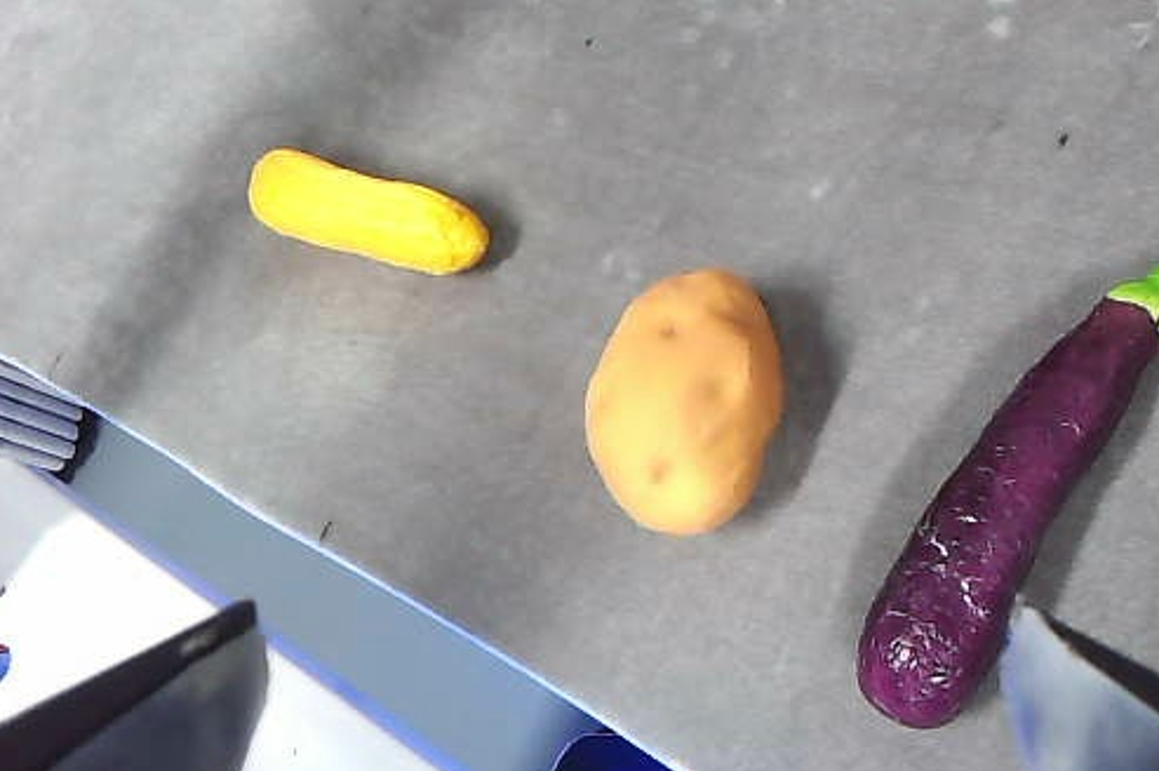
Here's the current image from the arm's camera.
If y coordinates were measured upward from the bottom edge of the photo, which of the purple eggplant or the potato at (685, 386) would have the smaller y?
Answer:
the purple eggplant
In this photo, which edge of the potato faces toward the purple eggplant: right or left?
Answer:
right
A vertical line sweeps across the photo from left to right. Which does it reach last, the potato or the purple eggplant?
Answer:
the purple eggplant
